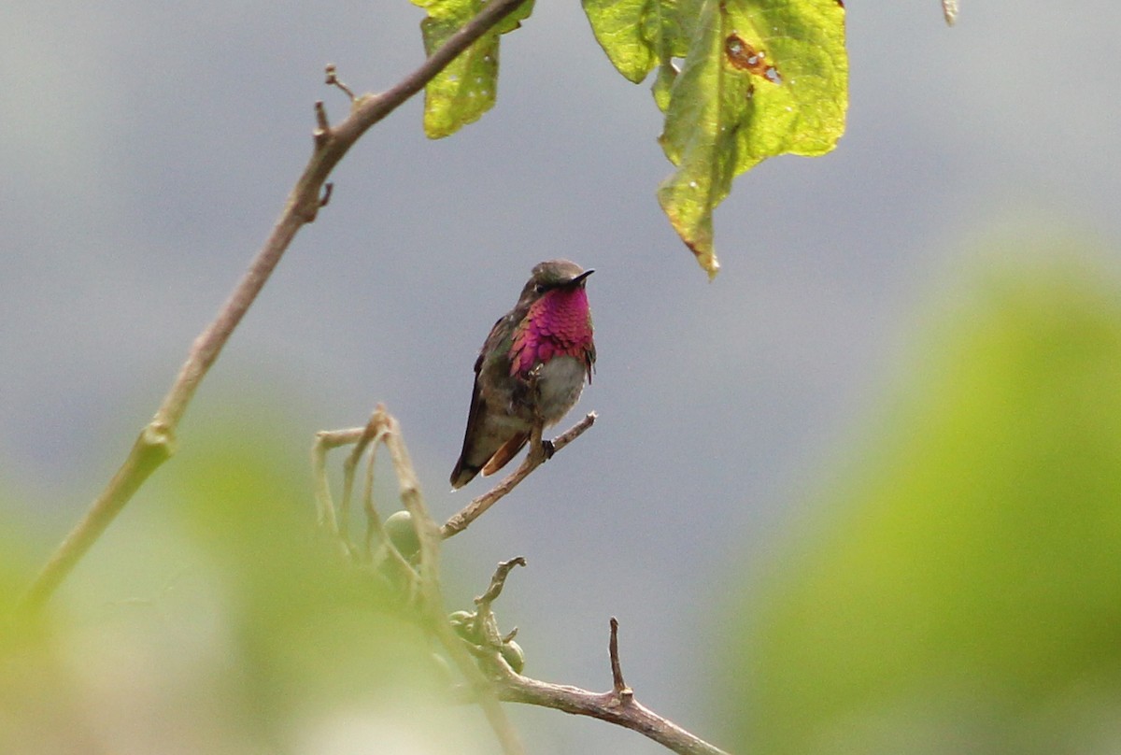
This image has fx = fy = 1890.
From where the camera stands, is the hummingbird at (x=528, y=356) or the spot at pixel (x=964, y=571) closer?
The spot at pixel (x=964, y=571)
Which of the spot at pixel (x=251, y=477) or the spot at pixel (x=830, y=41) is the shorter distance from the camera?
The spot at pixel (x=251, y=477)
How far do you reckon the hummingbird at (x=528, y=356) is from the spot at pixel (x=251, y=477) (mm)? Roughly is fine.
340 mm
